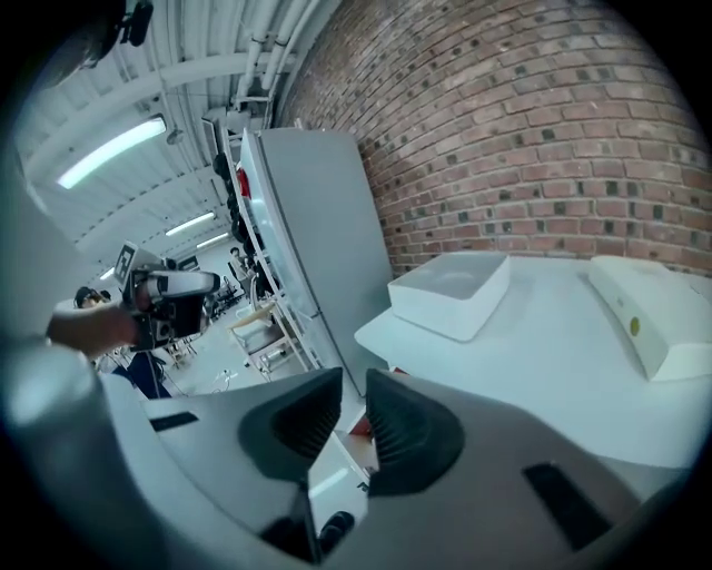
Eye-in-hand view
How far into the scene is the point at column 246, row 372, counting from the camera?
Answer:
around 1475 millimetres
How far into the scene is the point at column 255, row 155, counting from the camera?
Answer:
around 488 millimetres
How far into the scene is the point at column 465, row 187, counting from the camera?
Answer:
around 528 millimetres
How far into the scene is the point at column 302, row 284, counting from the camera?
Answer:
around 688 millimetres
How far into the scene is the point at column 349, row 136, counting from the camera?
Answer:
around 717 millimetres
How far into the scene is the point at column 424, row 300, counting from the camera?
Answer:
around 300 millimetres
